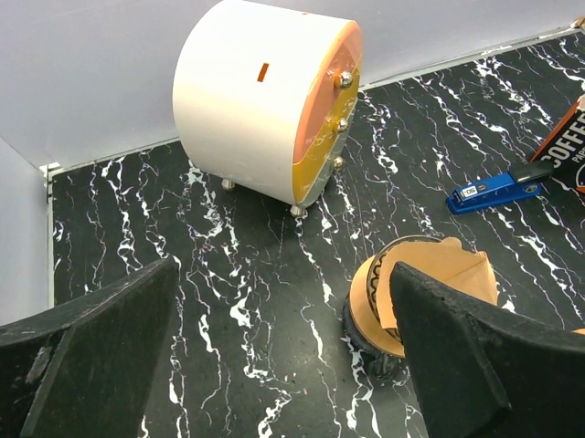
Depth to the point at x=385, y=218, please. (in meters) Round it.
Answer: 0.56 meters.
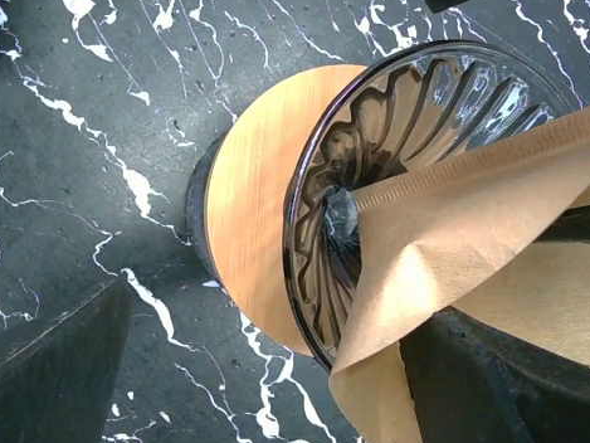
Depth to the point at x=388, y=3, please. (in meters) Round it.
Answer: 0.32 meters.
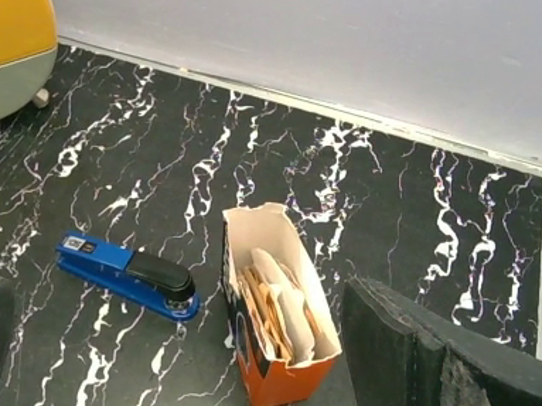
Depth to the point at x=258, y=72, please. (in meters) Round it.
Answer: 0.73 meters.
